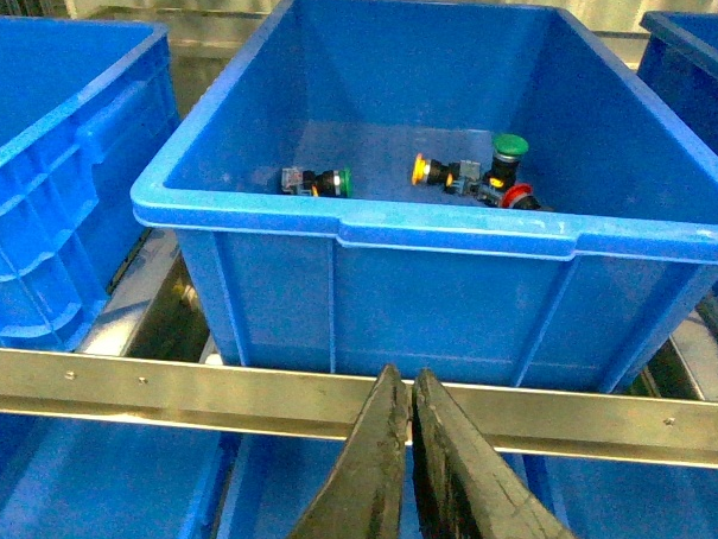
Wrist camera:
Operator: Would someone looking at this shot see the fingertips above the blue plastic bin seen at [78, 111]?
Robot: no
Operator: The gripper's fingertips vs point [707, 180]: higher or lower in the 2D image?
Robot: lower
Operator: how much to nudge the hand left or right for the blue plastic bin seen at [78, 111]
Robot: left by 22 cm
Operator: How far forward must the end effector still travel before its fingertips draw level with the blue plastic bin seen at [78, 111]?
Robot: 29 cm
